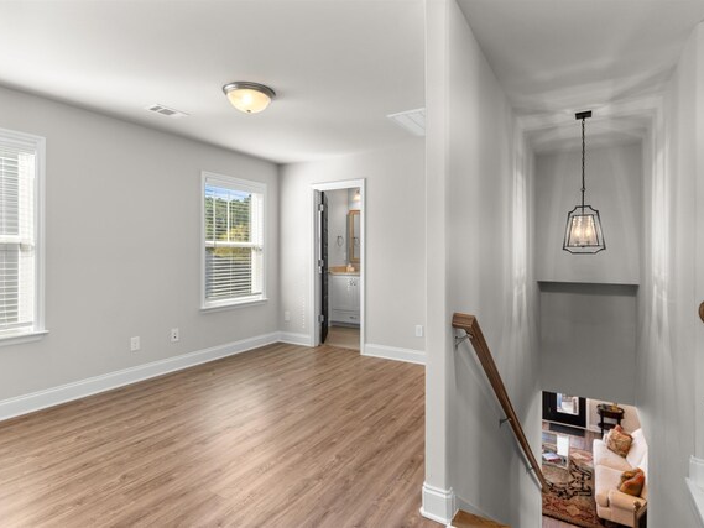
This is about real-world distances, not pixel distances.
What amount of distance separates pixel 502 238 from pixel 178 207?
11.1 ft

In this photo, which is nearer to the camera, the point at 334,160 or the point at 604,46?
the point at 604,46

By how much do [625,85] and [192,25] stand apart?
3076mm

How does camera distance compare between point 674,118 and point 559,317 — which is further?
point 559,317

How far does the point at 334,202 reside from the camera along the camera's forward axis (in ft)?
25.1

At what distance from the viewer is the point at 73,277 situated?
3.55 metres

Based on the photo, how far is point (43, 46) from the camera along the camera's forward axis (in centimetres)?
254

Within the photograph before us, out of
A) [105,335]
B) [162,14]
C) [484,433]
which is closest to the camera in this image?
[162,14]

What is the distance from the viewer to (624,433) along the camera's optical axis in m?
7.27

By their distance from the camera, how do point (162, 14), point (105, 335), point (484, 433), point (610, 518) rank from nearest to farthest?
point (162, 14)
point (484, 433)
point (105, 335)
point (610, 518)

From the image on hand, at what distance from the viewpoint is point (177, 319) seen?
4428 mm

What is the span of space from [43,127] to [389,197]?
3358 mm

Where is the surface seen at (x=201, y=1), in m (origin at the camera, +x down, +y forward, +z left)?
(-1.37, 2.09, 0.78)

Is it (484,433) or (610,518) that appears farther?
(610,518)

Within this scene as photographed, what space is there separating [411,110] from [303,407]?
9.10 ft

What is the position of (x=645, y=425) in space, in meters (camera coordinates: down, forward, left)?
(1.79, 4.29, -3.24)

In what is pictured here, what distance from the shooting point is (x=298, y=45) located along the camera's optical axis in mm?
2503

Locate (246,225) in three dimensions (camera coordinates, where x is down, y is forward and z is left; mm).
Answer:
(-511, 5330, 1392)

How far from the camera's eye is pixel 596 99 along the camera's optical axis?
128 inches

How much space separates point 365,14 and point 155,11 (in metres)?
1.14

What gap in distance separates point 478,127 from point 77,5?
2.31 metres

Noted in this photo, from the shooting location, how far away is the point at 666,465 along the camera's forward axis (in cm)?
298

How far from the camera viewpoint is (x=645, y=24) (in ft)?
7.07
